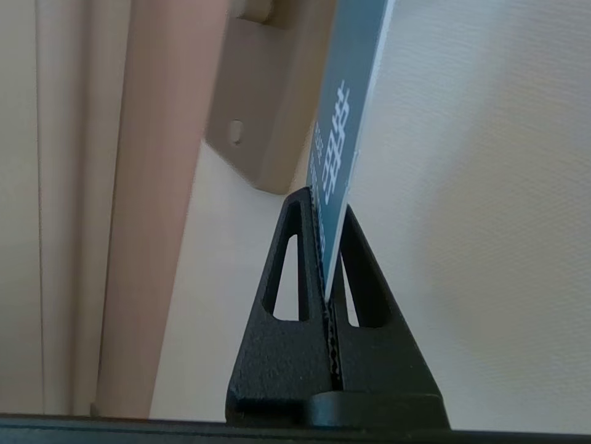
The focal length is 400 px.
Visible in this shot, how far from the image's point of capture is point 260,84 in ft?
0.683

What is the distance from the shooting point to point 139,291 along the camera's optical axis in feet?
1.765

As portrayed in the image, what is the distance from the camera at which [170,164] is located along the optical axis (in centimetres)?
40.3

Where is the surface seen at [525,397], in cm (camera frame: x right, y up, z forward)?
(6.8, -5.2, 11.9)

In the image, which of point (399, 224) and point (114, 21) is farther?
point (114, 21)

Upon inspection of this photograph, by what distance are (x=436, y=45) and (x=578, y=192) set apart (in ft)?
0.257

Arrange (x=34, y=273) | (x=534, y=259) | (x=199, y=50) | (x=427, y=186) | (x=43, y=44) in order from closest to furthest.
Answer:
(x=534, y=259)
(x=427, y=186)
(x=199, y=50)
(x=43, y=44)
(x=34, y=273)

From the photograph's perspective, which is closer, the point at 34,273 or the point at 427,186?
the point at 427,186

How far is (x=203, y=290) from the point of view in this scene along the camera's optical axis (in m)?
0.290

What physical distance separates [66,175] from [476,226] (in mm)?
552

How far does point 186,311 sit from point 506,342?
25.6 cm

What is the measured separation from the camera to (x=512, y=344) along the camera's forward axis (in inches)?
4.94

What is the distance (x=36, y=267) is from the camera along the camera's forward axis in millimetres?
578

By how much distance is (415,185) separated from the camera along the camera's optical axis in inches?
6.77

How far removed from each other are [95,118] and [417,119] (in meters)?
0.501

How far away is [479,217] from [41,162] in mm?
550

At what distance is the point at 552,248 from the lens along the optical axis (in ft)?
0.430

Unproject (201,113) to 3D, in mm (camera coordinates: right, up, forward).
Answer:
(-80, 93, 333)

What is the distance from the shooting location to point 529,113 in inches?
5.40

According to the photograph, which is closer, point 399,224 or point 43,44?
point 399,224

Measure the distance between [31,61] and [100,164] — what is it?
177 millimetres

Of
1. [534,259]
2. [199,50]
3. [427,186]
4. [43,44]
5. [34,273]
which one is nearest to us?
[534,259]

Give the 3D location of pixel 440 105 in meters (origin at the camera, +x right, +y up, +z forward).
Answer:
(0.059, 0.048, 0.164)
